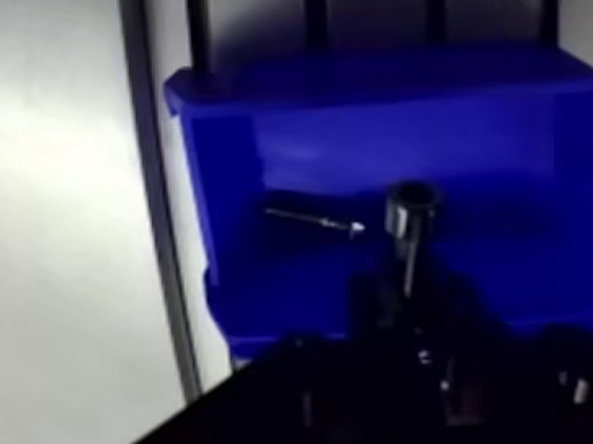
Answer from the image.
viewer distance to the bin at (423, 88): 0.201 m
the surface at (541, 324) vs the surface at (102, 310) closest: the surface at (541, 324)
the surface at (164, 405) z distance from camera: 0.339 m
